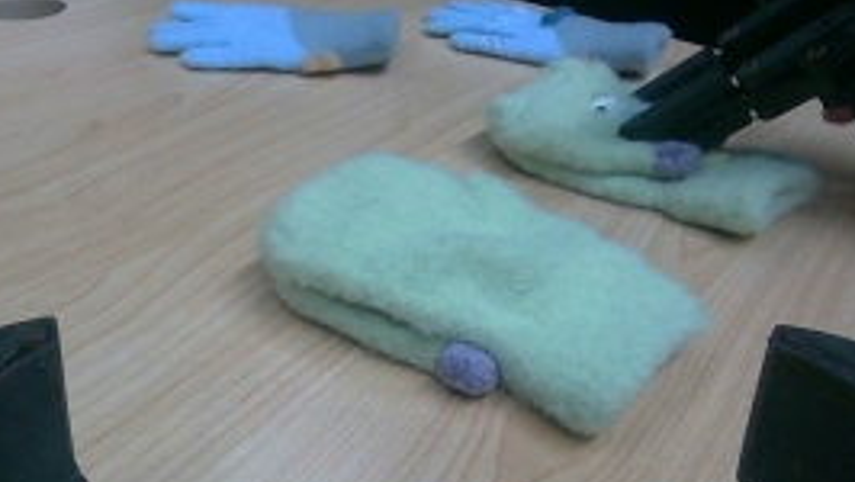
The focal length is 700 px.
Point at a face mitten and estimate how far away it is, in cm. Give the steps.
Location: (419, 258)
Opposite edges: (296, 194), (651, 375)
Size in pixels = √((651 - 296)² + (375 - 194)²) = 398 px
Actual size ≈ 10.4 cm
Distance from the camera = focal length × actual size / size in pixels = 700 × 10.4 / 398 = 18.3 cm
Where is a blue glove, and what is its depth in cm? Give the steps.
Location: (509, 30)
Opposite edges: (425, 22), (665, 48)
Size in pixels = √((665 - 425)² + (48 - 22)²) = 241 px
Actual size ≈ 13.1 cm
Distance from the camera = focal length × actual size / size in pixels = 700 × 13.1 / 241 = 38.0 cm
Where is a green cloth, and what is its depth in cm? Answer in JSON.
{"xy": [554, 123], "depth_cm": 26.8}
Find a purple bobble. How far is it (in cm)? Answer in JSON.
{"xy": [467, 364], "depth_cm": 17.2}
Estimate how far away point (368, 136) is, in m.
0.297
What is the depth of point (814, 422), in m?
0.077
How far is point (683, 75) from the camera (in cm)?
26.0
